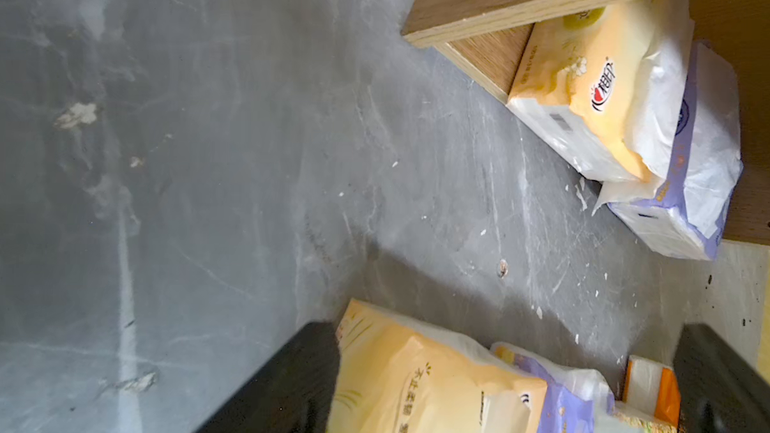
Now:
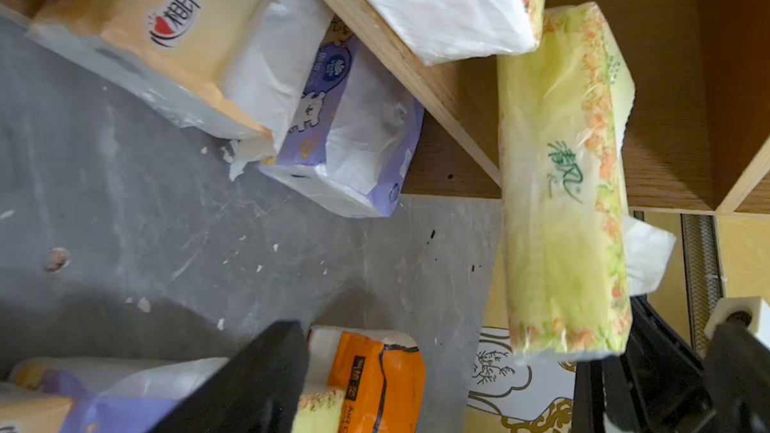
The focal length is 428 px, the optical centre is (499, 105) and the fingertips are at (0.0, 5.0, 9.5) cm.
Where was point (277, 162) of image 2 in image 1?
[635, 203]
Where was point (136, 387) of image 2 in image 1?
[571, 383]
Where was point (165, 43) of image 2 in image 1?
[598, 108]
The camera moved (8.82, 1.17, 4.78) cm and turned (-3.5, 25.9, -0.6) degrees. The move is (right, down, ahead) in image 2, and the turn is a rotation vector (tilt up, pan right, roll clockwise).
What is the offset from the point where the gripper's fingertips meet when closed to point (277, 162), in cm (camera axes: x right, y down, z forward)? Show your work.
In image 1: (635, 203)
Lens distortion: small
Without the rotation = (635, 203) rotated by (3.5, -25.9, 0.6) degrees = (435, 173)
Shift in x = 435 − 277 = 158 px
Pixels from centre = 435 − 499 = -64 px
Depth = (focal length × move right − pixels from centre × move ahead) ÷ shift = (428 × 8.82 − (-64) × 4.78) ÷ 158 = (3774.96 − (-305.92)) ÷ 158 = 4080.88 ÷ 158 = 25.8 cm
Right of the camera ≈ -13.4 cm
Down from the camera ≈ 3.2 cm
Offset = (right, down, depth) − fingertips = (-13.4, 3.2, 25.8) − (0.0, 5.0, 9.5) = (-13.4, -1.8, 16.3) cm
Between the fingers? no
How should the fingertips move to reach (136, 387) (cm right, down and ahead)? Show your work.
In image 1: (571, 383)
Lens distortion: small
Without the rotation = (571, 383) rotated by (3.5, -25.9, 0.6) degrees = (372, 354)
Shift in x = 372 − 136 = 236 px
Pixels from centre = 372 − 499 = -127 px
Depth = (focal length × move right − pixels from centre × move ahead) ÷ shift = (428 × 8.82 − (-127) × 4.78) ÷ 236 = (3774.96 − (-607.06)) ÷ 236 = 4382.02 ÷ 236 = 18.6 cm
Right of the camera ≈ -15.8 cm
Down from the camera ≈ 11.5 cm
Offset = (right, down, depth) − fingertips = (-15.8, 11.5, 18.6) − (0.0, 5.0, 9.5) = (-15.8, 6.5, 9.1) cm
Between the fingers? no
